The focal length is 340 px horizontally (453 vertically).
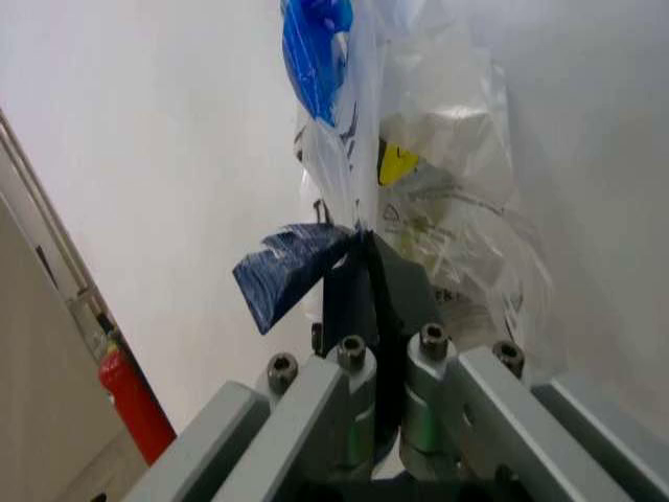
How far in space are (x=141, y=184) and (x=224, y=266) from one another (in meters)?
0.20

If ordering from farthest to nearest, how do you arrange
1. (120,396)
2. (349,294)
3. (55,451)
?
(55,451) → (120,396) → (349,294)

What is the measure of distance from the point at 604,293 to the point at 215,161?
1.820ft

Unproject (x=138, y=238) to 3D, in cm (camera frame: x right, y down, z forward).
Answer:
(-39.8, -2.6, 69.7)

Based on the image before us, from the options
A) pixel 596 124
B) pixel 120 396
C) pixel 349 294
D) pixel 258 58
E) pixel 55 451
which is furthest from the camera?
pixel 55 451

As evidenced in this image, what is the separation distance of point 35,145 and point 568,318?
104.7 centimetres

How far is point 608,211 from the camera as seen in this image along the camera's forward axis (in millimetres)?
362

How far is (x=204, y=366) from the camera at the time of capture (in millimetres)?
738

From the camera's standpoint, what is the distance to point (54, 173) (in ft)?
2.48

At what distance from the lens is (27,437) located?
1767 millimetres

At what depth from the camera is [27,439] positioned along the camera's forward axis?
176.7 centimetres

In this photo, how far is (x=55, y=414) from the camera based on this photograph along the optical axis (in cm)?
183.6

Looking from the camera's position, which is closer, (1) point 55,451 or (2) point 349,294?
(2) point 349,294

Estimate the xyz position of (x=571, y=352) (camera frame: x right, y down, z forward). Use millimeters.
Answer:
(302, 91, 420)

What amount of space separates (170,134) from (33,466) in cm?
201.0

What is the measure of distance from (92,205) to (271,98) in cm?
50.6

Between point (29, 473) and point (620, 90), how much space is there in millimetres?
2547

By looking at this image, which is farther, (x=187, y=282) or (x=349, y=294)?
(x=187, y=282)

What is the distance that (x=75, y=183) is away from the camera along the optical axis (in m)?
0.73

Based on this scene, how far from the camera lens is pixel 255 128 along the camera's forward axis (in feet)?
1.67

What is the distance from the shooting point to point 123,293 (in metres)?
0.78

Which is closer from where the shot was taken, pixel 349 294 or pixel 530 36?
pixel 349 294

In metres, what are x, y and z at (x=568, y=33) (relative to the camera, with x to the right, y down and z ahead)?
(0.237, -0.166, 0.332)
